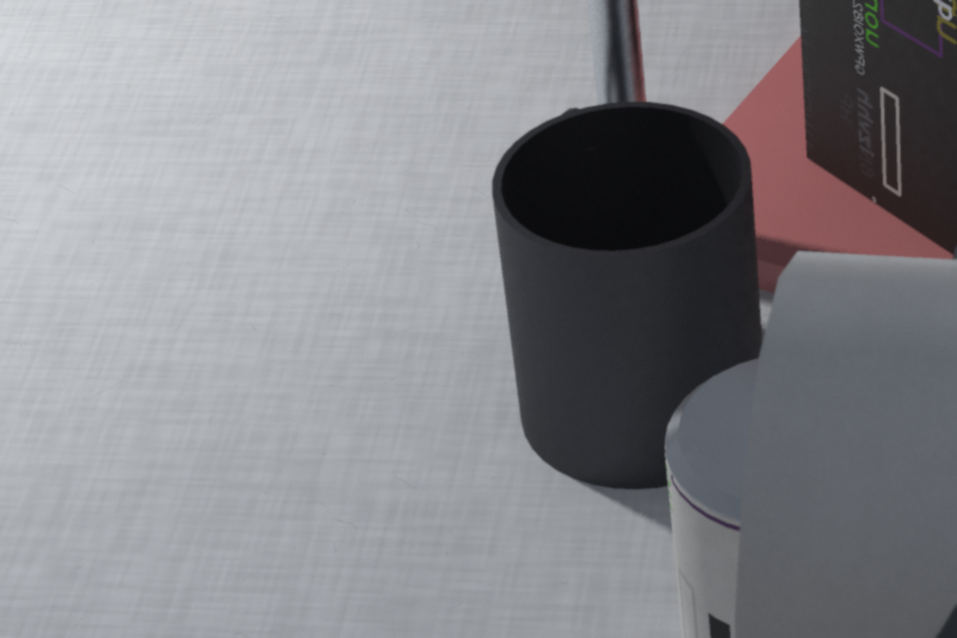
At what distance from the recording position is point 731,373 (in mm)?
914

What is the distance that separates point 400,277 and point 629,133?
133mm

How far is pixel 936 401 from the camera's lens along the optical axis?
49.6 centimetres

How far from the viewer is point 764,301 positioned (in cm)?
111.4

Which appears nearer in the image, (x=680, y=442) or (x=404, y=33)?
(x=680, y=442)

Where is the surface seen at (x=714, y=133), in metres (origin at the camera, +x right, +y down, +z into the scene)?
(0.078, -0.061, 1.033)

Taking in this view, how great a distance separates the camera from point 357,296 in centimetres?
114.1

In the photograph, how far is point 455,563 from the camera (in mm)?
1025

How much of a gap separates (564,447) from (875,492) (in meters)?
0.554

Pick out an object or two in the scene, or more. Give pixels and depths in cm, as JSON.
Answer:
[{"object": "mug", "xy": [623, 307], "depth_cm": 99.5}]

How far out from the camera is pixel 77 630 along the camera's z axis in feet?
3.343

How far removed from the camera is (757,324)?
1.038 meters

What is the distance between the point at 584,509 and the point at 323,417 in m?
0.107

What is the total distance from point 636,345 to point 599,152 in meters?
0.083

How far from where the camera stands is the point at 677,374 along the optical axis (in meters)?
1.015

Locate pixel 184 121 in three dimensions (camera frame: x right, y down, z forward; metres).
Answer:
(-0.116, -0.078, 1.240)

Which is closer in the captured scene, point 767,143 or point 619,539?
point 619,539

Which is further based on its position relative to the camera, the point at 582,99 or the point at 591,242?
the point at 582,99
